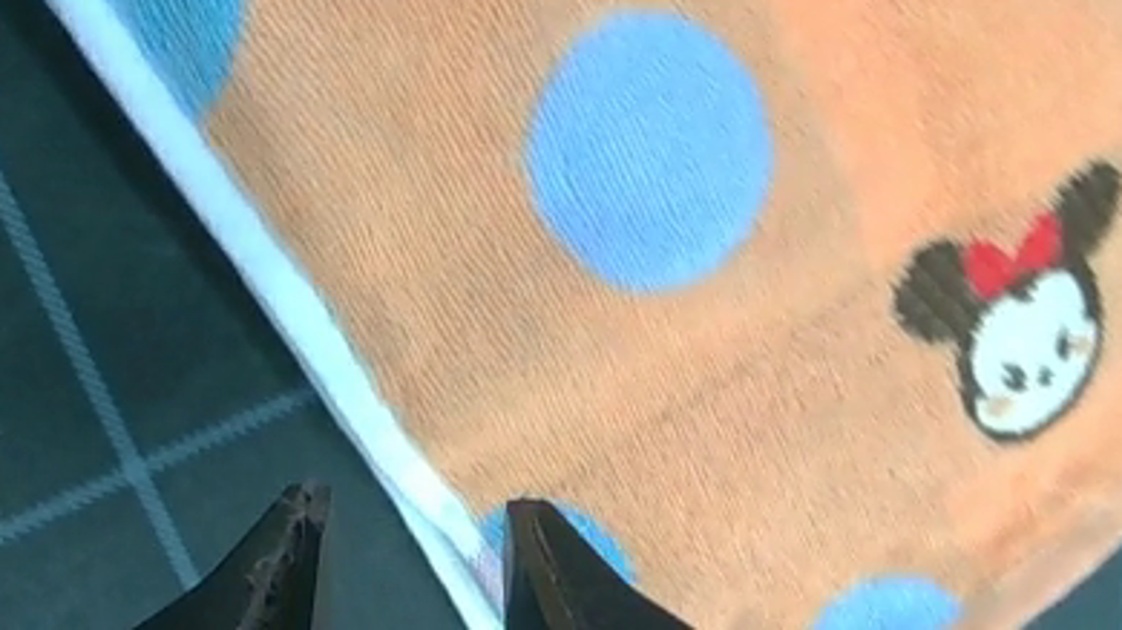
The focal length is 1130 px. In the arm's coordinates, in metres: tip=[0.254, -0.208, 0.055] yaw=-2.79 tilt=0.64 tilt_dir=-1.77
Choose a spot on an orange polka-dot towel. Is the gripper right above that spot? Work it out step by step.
Orange polka-dot towel: at (769, 130)
Where the gripper would land: (340, 431)
Offset right in the image ≈ 0.076 m
Offset up in the image ≈ 0.044 m
Image right, in the arm's axes = (cos(yaw), sin(yaw)) = (cos(-2.79), sin(-2.79)) = (-0.939, -0.344)
Image up, in the arm's axes = (-sin(yaw), cos(yaw)) = (0.344, -0.939)
Move = offset right × image right + offset up × image up = 0.076 × (-0.939, -0.344) + 0.044 × (0.344, -0.939) = (-0.056, -0.067) m
Target = tip + move = (0.254, -0.208) + (-0.056, -0.067) = (0.198, -0.275) m
Distance to move = √((-0.056)² + (-0.067)²) = 0.087 m
Lined up (within 0.02 m)? 0.087 ≥ 0.02, so no
